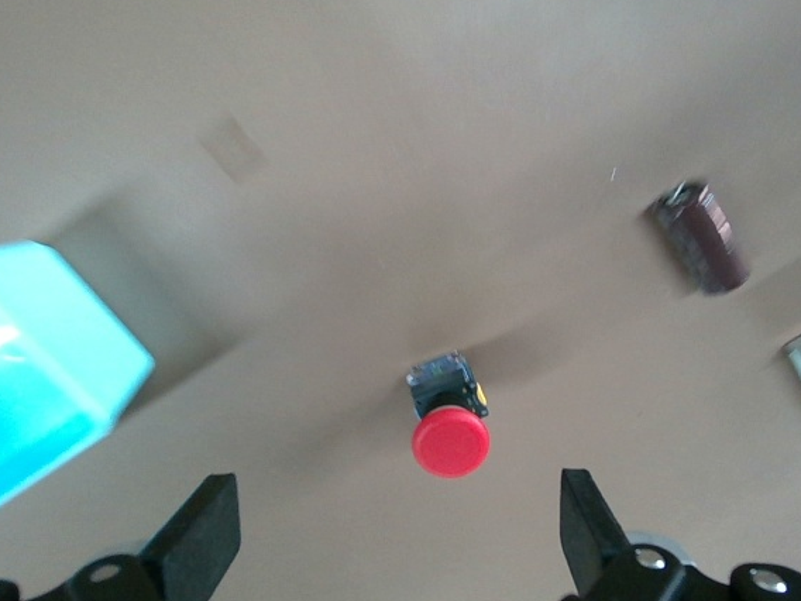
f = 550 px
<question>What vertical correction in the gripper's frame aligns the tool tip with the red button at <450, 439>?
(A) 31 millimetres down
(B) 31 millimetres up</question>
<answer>A</answer>
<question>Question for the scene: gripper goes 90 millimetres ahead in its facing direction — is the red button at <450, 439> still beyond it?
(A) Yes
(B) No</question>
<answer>A</answer>
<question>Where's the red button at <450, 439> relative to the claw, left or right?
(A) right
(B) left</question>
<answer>A</answer>
